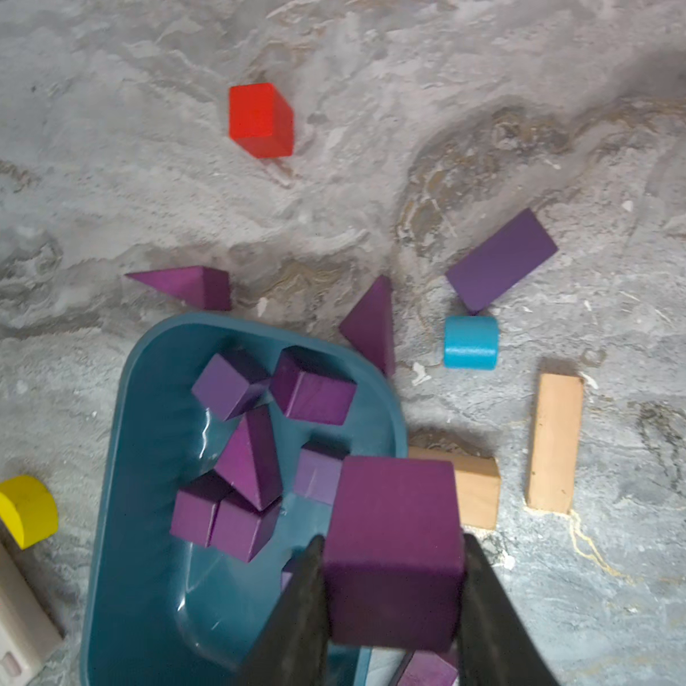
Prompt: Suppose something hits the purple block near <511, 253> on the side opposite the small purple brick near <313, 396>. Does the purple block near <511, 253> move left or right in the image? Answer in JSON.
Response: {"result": "left"}

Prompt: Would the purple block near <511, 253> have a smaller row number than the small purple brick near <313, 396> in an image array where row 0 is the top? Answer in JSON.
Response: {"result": "yes"}

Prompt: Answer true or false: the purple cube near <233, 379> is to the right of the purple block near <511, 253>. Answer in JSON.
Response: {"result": "false"}

